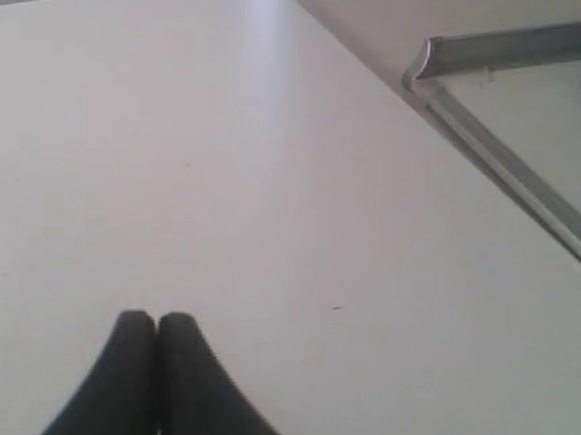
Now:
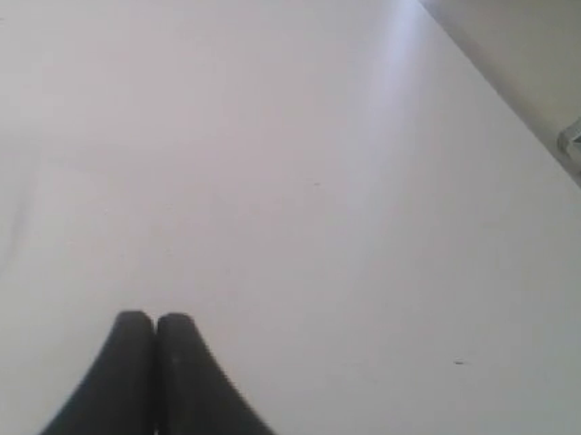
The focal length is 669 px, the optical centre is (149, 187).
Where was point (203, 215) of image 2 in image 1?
[81, 218]
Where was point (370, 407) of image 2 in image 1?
[260, 371]
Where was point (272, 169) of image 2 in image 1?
[144, 159]
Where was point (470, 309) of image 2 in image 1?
[341, 257]
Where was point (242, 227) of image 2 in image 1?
[121, 222]
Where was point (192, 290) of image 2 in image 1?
[78, 295]
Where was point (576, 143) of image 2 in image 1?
[418, 80]
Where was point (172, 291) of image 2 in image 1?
[58, 300]
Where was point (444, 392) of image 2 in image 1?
[326, 341]
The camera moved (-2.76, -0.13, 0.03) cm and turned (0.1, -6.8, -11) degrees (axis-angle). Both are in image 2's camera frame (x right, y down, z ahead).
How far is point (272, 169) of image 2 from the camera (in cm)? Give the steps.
Match in image 1: (144, 159)
Lens distortion: small
Without the rotation = (144, 159) rotated by (-0.1, 6.8, 11) degrees = (229, 167)
Parallax in x = 229 - 272 = -43 px
Pixels from centre = 229 - 149 = 80 px
Depth = (focal length × move right - pixels from centre × move ahead) / parallax = (669 × (-2.76) - 80 × 0.03) / (-43) = (-1846.44 - 2.4) / (-43) = -1848.84 / (-43) = 43.0 cm
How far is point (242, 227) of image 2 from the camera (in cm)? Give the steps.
Match in image 1: (121, 222)
Lens distortion: small
Without the rotation = (121, 222) rotated by (-0.1, 6.8, 11) degrees = (194, 225)
Parallax in x = 194 - 242 = -48 px
Pixels from centre = 194 - 149 = 45 px
Depth = (focal length × move right - pixels from centre × move ahead) / parallax = (669 × (-2.76) - 45 × 0.03) / (-48) = (-1846.44 - 1.35) / (-48) = -1847.79 / (-48) = 38.5 cm
